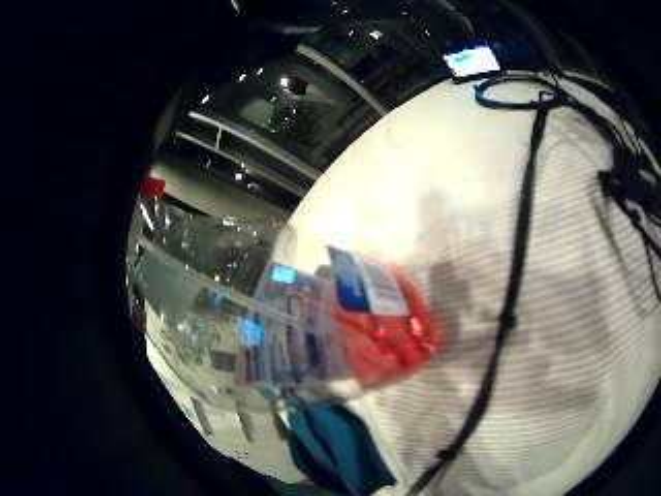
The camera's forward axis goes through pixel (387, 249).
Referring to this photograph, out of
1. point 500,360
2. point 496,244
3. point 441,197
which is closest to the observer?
point 500,360

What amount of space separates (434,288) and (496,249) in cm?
6.3

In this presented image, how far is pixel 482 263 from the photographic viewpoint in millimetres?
123

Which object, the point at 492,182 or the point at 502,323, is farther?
the point at 492,182

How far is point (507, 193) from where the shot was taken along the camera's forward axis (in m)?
0.124

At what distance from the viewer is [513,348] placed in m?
0.083

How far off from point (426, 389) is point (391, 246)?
151 mm

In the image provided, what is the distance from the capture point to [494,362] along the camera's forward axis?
3.37 inches

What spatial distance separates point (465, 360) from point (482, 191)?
0.151m

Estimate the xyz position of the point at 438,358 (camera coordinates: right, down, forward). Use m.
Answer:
(0.042, 0.088, 0.115)

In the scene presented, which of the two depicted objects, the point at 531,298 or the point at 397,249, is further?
the point at 397,249

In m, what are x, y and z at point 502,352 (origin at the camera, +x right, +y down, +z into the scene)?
(0.081, 0.072, 0.086)

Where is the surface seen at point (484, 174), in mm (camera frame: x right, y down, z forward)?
(100, -78, 145)

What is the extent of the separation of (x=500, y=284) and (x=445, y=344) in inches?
2.53

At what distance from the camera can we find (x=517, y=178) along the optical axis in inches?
4.71

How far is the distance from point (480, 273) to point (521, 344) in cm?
6.5

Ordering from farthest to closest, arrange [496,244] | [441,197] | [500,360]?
[441,197]
[496,244]
[500,360]

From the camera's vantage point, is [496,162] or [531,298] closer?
[531,298]

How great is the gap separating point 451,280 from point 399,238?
0.078 meters

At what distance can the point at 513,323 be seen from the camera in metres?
0.088

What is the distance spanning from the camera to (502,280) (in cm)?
10.8

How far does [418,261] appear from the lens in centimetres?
16.4

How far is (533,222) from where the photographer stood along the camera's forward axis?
3.98 inches
